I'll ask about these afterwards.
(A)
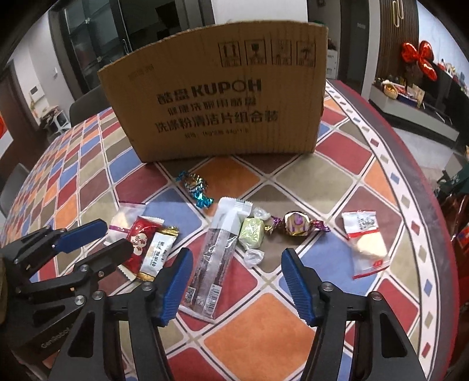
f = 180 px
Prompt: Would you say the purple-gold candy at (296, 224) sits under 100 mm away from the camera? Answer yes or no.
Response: no

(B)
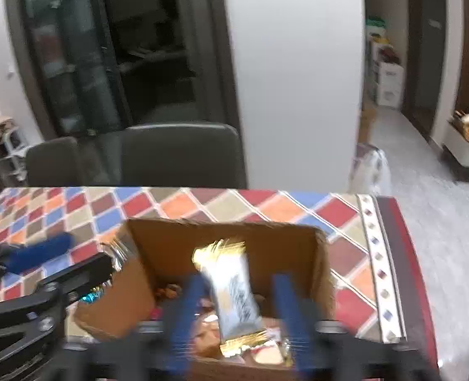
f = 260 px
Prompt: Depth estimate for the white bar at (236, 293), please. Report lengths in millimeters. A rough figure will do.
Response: 109 mm

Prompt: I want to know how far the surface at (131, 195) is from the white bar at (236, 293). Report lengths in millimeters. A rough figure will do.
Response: 547 mm

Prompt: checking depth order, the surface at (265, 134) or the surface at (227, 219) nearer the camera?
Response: the surface at (227, 219)

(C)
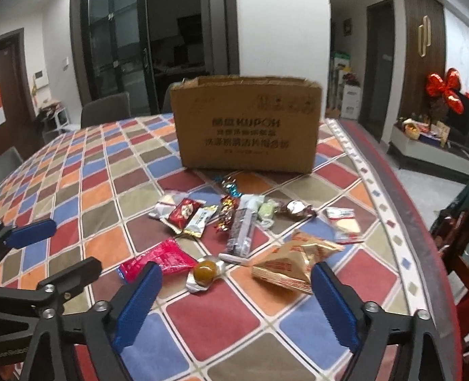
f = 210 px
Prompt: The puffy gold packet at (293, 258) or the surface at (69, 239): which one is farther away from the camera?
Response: the surface at (69, 239)

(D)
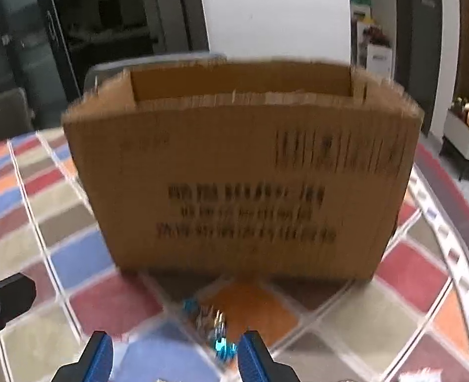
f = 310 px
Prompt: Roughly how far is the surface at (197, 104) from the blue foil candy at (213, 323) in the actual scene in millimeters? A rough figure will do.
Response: 145 mm

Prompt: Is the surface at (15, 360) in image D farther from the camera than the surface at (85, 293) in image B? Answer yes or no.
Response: yes

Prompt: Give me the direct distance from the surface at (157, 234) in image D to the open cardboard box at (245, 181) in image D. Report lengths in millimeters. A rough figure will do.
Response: 83 mm

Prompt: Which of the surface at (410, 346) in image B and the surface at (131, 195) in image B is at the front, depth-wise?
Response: the surface at (410, 346) in image B

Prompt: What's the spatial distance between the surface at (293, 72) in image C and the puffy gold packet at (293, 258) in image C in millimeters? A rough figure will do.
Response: 1357 mm

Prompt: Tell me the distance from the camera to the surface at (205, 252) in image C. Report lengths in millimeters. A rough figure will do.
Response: 227 mm

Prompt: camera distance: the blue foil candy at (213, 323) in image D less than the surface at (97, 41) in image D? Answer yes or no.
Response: yes

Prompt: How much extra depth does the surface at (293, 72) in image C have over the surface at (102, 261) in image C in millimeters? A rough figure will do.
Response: 962 mm

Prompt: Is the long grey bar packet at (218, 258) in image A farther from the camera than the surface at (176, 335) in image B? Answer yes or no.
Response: yes

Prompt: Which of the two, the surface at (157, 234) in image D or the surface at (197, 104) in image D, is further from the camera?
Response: the surface at (157, 234) in image D

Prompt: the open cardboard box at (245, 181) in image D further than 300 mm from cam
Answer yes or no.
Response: no

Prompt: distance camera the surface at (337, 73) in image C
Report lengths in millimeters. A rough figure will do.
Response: 3015 mm

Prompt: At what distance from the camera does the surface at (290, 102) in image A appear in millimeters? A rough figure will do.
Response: 147 mm

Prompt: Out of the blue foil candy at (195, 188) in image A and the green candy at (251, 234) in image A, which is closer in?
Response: the green candy

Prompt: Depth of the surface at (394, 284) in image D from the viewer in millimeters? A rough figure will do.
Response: 241 mm

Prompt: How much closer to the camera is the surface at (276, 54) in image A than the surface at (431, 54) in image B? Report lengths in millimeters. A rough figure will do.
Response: 1689 mm

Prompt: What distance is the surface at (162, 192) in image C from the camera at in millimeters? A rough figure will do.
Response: 325 mm

